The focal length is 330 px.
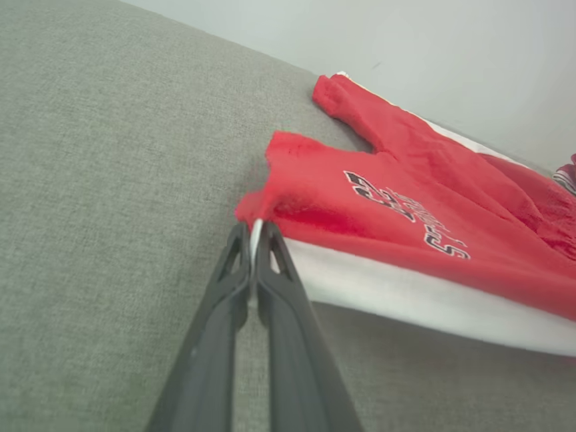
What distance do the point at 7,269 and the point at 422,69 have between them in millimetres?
671

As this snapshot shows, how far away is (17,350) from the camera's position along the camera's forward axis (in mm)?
107

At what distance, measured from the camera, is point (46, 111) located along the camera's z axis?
17.6 centimetres

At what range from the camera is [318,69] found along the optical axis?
0.590 metres

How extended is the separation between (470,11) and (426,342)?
0.578 metres

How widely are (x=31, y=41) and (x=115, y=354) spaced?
0.796 ft

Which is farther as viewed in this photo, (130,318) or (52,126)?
(52,126)

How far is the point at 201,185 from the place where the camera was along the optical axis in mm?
192

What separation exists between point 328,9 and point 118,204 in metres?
0.511

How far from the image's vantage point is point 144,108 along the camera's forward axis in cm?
21.4

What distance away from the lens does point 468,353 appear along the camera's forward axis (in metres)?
0.210

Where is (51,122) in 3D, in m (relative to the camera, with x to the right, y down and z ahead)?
(-0.138, -0.055, 0.173)

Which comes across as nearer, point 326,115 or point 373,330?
point 373,330

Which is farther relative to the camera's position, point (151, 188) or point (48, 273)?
point (151, 188)

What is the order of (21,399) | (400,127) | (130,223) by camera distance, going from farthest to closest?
(400,127) > (130,223) > (21,399)

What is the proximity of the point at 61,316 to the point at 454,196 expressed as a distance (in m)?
0.274

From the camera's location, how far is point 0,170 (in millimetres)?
142

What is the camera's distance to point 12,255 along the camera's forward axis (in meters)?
0.124

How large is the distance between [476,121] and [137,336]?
0.764 metres

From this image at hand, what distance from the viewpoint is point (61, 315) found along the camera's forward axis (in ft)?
0.396

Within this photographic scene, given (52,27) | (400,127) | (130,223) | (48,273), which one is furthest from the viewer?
(400,127)

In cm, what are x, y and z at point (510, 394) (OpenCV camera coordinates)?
(13.7, 11.0, 20.7)

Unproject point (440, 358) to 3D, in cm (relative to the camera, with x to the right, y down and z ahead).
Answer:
(9.0, 8.4, 19.8)
